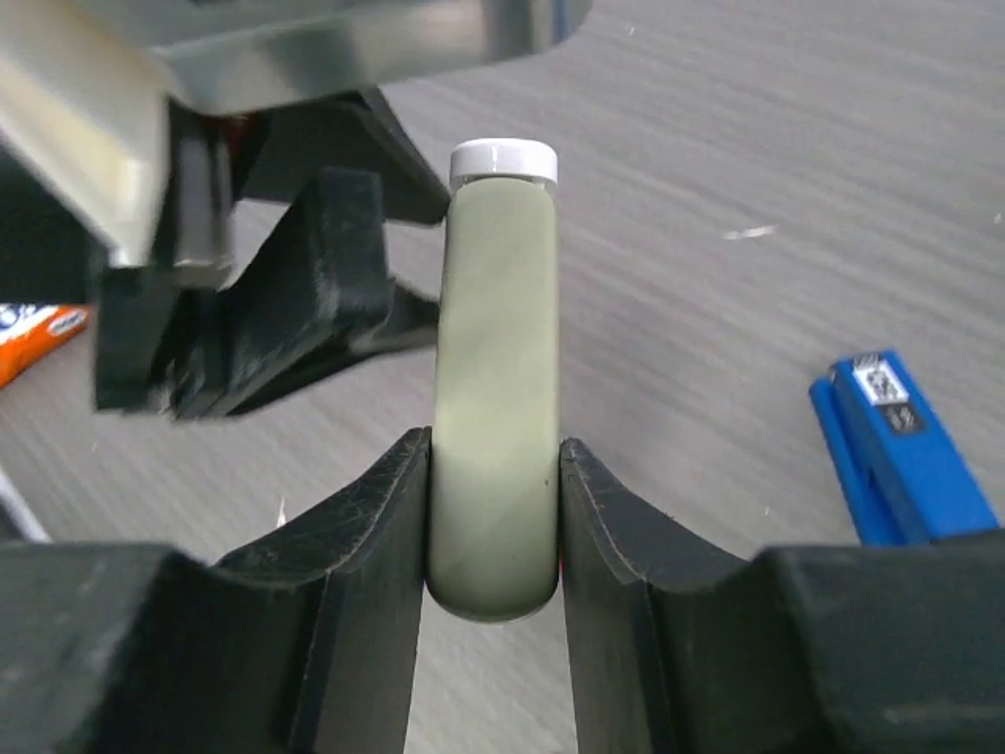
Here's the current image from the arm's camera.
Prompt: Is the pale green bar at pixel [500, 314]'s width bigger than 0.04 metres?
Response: No

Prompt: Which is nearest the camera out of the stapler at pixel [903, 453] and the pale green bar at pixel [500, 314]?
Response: The pale green bar

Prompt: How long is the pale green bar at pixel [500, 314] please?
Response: 0.114 metres

